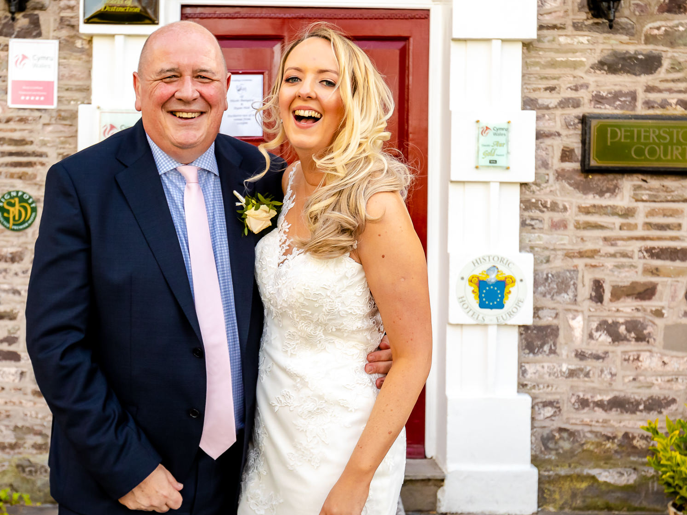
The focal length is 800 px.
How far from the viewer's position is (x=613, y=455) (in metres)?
4.39

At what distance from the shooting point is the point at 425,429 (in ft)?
14.9

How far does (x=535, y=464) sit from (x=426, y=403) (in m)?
0.68

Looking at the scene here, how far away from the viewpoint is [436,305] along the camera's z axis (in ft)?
14.7

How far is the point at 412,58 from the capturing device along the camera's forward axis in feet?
14.8

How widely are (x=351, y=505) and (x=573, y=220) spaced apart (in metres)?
2.80

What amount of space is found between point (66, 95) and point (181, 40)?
2380mm

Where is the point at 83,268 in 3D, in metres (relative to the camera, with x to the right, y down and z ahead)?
(-0.63, 0.03, 1.94)

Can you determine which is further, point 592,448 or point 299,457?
point 592,448

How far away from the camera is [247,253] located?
214 cm

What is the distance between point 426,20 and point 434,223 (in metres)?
1.13

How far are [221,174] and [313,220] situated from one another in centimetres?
36

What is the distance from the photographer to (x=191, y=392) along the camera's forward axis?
1999 millimetres

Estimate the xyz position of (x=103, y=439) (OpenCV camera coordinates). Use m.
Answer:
(-0.57, 0.43, 1.89)

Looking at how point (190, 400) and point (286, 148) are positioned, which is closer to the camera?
point (190, 400)

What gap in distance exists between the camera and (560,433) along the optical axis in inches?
172

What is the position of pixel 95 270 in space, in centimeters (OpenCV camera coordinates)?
(-60, 3, 195)

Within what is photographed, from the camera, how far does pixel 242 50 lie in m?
4.46

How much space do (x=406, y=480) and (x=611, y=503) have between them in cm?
117

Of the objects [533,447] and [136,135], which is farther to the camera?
[533,447]

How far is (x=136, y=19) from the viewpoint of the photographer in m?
4.10
